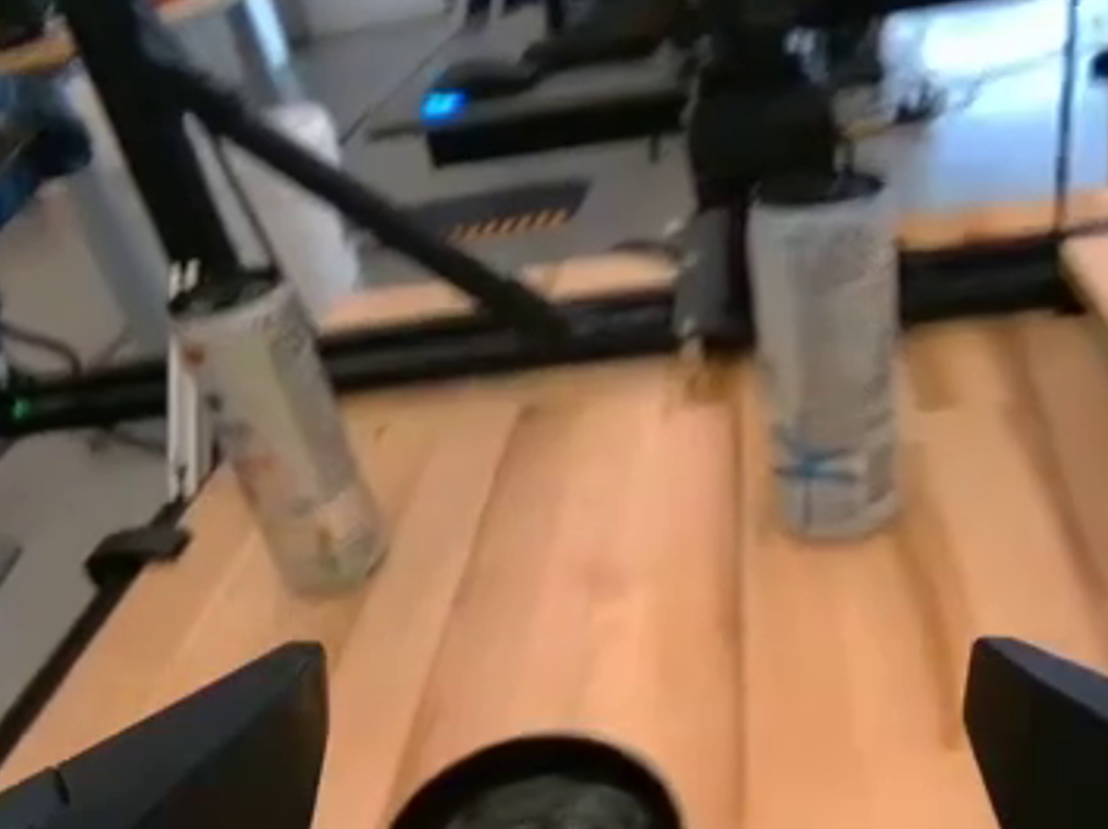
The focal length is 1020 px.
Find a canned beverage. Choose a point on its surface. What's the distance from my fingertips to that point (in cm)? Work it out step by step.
Where the fingertips would meet: pixel (662, 674), depth ≈ 10.9 cm
Canned beverage: pixel (246, 343), depth ≈ 44.0 cm
Ahead = object depth − fingertip depth = 44.0 − 10.9 = 33.1 cm
Right of the fingertips ≈ -14.8 cm
Down from the fingertips ≈ -8.6 cm
Total distance = √(ahead² + right² + down²) = √(33.1² + (-14.8)² + (-8.6)²) = 37.3 cm
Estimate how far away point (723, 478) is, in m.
0.531
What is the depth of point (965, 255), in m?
0.646
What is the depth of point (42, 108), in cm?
87.2
